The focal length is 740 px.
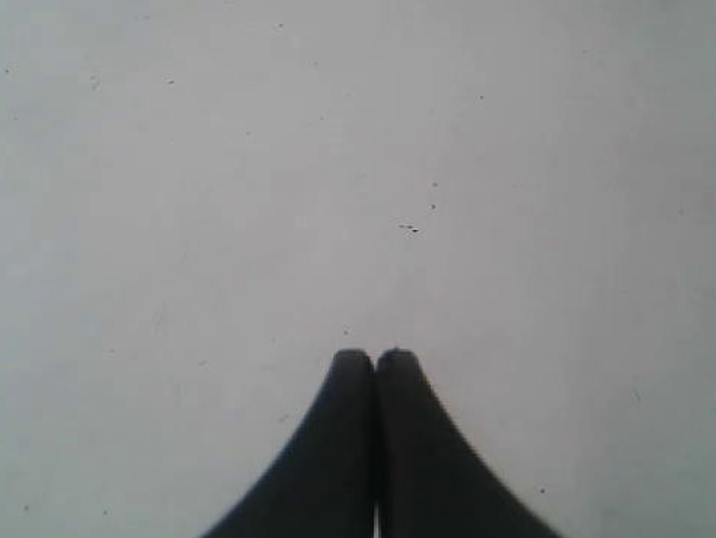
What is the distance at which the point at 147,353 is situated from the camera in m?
0.317

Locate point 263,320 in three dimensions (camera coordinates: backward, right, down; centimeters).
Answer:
(-31.5, -4.0, 2.2)

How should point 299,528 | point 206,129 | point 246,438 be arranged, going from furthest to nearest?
point 206,129 > point 246,438 > point 299,528

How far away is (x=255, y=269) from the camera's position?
0.336 metres

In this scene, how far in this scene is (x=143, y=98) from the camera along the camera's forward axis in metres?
0.453

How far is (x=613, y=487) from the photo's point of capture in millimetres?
241

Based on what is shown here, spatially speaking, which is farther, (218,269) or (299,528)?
(218,269)

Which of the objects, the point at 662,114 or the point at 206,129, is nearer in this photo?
the point at 662,114

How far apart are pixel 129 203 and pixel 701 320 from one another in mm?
274

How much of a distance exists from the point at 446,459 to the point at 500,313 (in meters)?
0.212

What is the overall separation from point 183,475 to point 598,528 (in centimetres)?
14.2

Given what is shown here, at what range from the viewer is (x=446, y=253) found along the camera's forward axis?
319 mm

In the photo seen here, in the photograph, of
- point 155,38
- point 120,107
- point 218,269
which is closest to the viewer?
point 218,269

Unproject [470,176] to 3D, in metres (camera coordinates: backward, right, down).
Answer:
(-0.347, 0.053, -0.044)

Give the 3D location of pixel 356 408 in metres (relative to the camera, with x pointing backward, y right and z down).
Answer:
(-0.097, 0.000, 0.018)

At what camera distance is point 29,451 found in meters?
0.297

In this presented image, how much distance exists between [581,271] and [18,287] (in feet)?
0.854

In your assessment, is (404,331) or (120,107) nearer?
(404,331)

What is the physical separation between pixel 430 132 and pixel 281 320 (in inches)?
5.13

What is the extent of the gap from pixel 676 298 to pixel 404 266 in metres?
0.107

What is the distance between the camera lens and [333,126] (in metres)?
0.395

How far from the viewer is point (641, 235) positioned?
304 millimetres

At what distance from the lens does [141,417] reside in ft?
0.972
